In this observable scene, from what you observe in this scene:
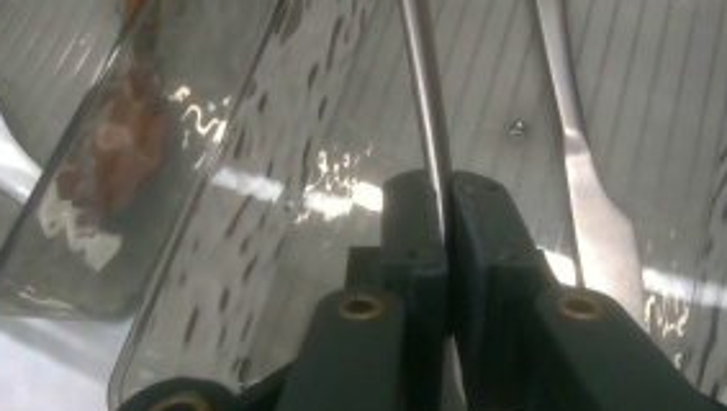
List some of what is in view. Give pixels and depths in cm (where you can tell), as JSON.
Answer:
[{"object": "thin metal utensil", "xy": [420, 62]}, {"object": "butter knife", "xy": [579, 127], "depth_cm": 21.0}]

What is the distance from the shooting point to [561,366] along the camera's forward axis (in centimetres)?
6.4

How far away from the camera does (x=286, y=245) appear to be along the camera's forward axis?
22.1cm

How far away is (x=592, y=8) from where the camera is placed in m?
0.225

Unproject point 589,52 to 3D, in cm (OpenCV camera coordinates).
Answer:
(9.2, -6.2, 22.0)

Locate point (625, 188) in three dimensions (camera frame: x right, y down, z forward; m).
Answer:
(0.099, -0.006, 0.206)

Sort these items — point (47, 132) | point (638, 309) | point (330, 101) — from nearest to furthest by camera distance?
1. point (638, 309)
2. point (330, 101)
3. point (47, 132)

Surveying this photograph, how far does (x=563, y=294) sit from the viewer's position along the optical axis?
0.074 m

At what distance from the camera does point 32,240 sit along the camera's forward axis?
16.2cm

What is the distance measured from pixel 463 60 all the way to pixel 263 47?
0.325ft

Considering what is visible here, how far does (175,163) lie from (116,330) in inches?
2.82

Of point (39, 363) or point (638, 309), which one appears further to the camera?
point (39, 363)

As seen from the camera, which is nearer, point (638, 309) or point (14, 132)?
point (638, 309)

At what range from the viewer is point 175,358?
166 millimetres

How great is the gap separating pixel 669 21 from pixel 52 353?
283 mm

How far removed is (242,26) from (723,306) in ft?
0.648

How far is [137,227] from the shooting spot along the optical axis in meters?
0.207

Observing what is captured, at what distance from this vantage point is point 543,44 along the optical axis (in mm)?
222
